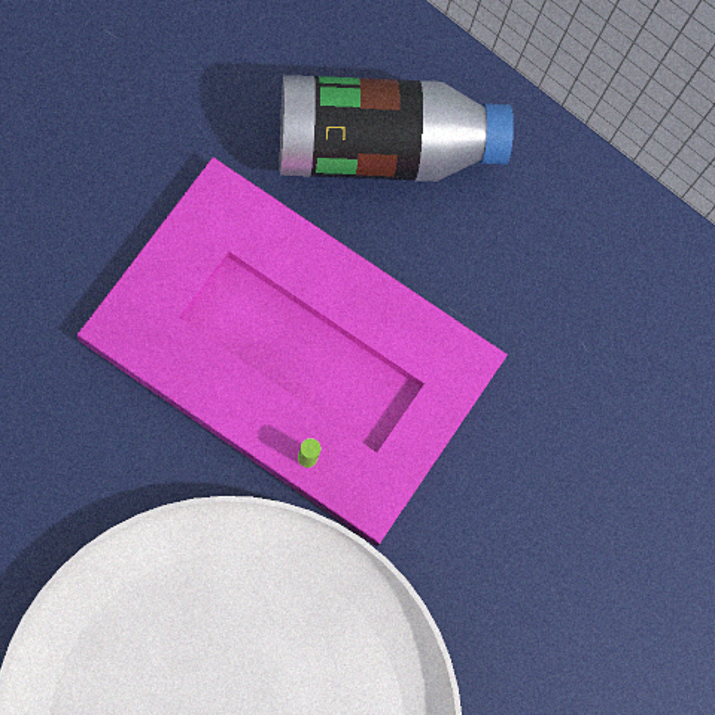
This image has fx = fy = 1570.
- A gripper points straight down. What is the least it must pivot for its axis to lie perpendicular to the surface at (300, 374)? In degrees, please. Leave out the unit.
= 0
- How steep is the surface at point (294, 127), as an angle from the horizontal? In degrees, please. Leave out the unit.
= 25
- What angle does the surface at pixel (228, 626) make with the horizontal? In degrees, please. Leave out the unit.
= 0
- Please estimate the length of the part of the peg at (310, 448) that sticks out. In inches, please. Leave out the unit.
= 1
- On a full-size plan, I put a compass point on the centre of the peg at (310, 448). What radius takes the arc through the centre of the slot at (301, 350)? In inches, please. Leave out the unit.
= 2
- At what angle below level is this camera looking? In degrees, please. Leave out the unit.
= 74
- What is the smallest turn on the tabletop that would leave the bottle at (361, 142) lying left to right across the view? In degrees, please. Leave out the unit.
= 1
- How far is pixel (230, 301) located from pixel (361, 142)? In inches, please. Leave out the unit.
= 4
